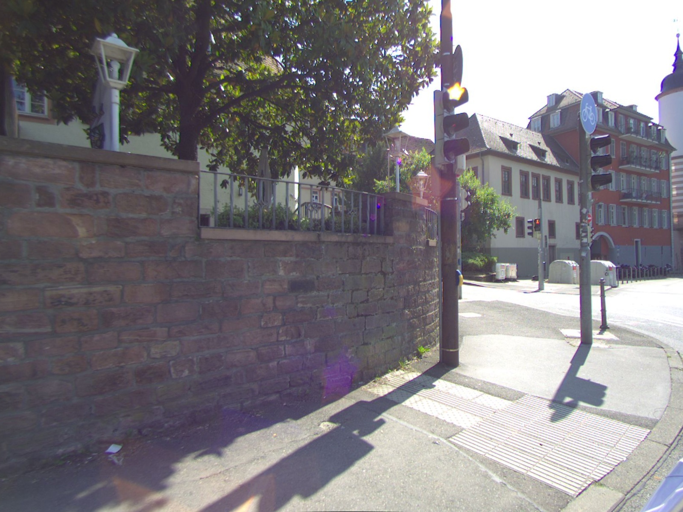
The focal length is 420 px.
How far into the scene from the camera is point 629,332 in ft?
23.2

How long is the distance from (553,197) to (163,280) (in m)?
41.5

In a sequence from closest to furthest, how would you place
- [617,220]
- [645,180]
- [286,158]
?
[286,158] → [617,220] → [645,180]

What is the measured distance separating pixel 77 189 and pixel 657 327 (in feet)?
33.3

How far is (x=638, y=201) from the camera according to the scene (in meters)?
48.6

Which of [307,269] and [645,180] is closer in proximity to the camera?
[307,269]

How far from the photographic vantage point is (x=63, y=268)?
2.80m

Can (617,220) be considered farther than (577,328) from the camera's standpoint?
Yes

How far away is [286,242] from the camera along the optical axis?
3846mm

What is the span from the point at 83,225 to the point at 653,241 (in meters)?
61.8

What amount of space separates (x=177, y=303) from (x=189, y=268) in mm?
265

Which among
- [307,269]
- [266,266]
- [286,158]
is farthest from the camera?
[286,158]

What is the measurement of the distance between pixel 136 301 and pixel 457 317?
6.86 meters

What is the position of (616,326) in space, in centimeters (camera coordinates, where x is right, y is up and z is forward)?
(511, -126, 773)

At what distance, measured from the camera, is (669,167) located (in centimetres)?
5324

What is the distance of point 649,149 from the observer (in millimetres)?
50483

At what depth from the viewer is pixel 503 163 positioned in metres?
33.7

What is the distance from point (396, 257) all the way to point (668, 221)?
6357 cm

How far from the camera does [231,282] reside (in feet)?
11.6

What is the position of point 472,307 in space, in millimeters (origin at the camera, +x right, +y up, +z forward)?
(3215, -1217, 10286)

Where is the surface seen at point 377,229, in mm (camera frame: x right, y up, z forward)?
(413, 293, 4817)

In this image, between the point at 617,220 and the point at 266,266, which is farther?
the point at 617,220

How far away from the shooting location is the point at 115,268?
2994mm
